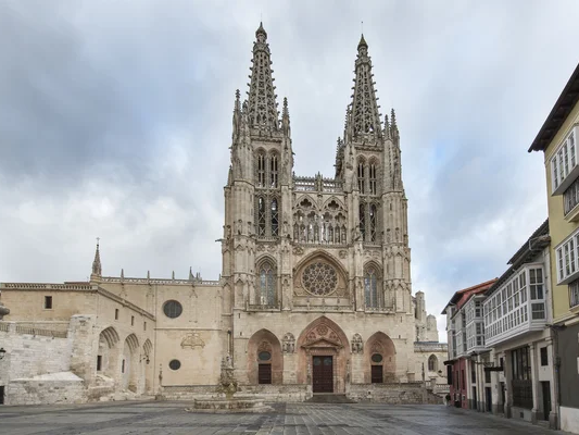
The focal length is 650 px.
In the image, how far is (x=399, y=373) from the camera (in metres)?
55.4

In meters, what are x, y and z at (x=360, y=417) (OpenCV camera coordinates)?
(2.95, 8.32, 27.37)

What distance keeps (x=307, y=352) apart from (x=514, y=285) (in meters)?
34.7

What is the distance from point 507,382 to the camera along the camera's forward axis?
2636 cm

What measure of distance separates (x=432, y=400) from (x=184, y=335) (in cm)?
2033

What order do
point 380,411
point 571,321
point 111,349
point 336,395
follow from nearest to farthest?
point 571,321, point 380,411, point 111,349, point 336,395

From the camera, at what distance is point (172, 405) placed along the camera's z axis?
38138 mm

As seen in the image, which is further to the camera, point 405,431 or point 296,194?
point 296,194

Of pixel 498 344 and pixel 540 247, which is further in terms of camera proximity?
pixel 498 344

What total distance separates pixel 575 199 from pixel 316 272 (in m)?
42.4

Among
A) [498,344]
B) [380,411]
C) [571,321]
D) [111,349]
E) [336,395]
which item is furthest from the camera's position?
[336,395]

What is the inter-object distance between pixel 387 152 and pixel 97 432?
157 ft

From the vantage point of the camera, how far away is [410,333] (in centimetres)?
5652

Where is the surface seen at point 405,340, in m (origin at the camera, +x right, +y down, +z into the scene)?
(9.99, 10.59, 56.36)

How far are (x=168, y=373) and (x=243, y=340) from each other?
6543 millimetres

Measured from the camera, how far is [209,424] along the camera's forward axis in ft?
68.2

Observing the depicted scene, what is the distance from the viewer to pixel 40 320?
36709 millimetres

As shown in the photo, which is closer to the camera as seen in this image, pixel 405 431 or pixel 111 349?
pixel 405 431

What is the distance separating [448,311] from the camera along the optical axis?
137ft

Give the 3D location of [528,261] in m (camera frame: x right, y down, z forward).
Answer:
(7.89, 1.45, 21.68)

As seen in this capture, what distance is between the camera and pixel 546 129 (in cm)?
1920

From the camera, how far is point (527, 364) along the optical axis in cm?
2350

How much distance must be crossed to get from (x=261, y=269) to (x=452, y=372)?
20374 mm
